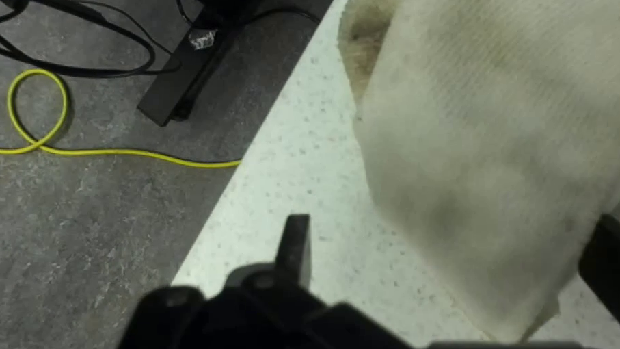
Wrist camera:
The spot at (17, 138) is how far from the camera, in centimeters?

117.0cm.

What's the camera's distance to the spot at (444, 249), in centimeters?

16.1cm.

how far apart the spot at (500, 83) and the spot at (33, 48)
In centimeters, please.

123.0cm.

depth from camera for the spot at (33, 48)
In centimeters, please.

114.7cm.

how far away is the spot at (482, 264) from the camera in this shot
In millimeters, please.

154mm.

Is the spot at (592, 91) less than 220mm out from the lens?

Yes.

